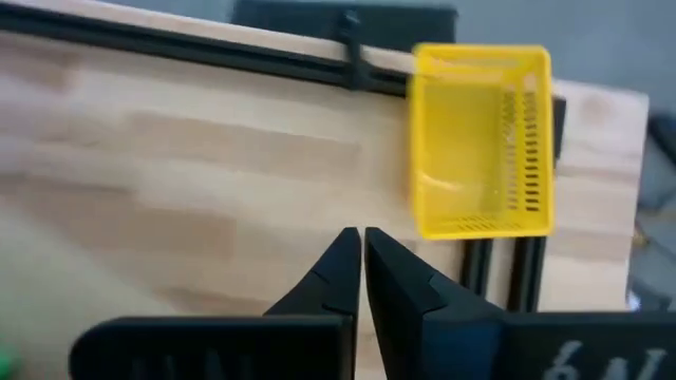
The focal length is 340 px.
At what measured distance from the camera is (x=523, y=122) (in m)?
0.326

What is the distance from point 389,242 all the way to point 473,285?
0.922 feet

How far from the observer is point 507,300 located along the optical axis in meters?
0.347

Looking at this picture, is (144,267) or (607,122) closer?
(144,267)

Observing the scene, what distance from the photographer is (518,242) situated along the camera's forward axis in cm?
35.0

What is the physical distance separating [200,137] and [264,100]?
0.071 metres

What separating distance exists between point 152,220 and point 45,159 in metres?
0.112

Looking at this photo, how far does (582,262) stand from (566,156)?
11.2 centimetres

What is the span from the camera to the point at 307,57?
1.085ft

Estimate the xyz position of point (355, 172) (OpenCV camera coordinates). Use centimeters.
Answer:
(1.9, -1.8, 34.0)

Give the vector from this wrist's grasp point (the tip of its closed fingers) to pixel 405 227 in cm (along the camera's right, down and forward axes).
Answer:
(5.9, 1.8, 23.6)

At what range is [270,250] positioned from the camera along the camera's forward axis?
0.334 m

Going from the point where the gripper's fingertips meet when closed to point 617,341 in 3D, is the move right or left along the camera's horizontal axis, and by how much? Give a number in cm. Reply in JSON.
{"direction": "right", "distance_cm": 1.9}

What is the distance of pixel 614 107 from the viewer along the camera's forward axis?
0.367 meters

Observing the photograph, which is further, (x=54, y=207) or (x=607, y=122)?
(x=607, y=122)

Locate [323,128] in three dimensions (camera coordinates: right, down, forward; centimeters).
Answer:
(-1.2, -6.1, 33.8)

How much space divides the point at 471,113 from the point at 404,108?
0.069m

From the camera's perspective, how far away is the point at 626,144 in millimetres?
366

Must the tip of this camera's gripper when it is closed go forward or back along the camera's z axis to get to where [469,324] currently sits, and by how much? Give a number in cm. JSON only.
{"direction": "back", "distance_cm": 6.0}

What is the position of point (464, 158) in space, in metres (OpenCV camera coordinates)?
(0.129, -0.032, 0.347)

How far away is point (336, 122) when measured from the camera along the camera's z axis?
339 millimetres

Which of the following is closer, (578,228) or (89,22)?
(89,22)

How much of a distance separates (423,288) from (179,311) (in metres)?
0.322

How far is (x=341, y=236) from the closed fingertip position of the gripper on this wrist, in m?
0.015

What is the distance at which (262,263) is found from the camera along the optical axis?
1.093ft
